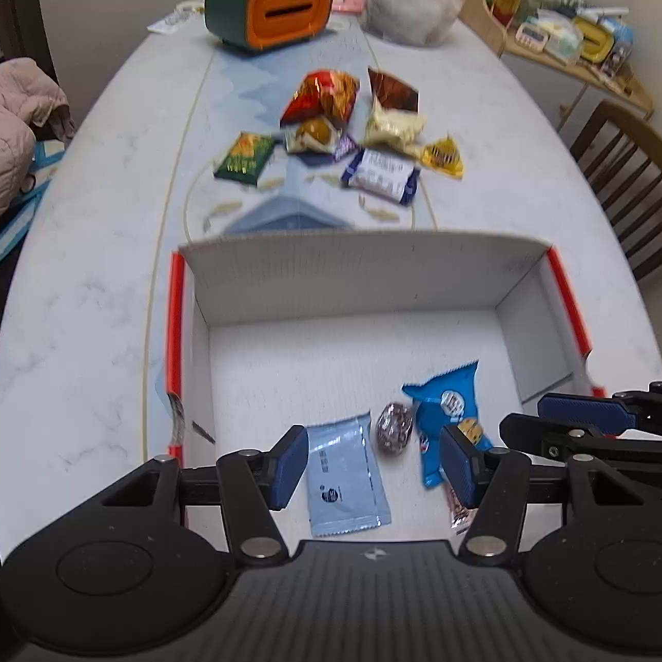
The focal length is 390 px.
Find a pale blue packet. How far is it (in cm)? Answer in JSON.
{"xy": [345, 489], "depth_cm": 26.7}
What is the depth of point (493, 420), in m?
0.329
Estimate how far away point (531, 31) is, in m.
0.678
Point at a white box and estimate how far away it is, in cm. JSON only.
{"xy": [288, 327], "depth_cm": 32.2}
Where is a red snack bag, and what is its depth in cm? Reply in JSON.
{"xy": [325, 91], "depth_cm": 39.3}
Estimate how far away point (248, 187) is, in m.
0.379
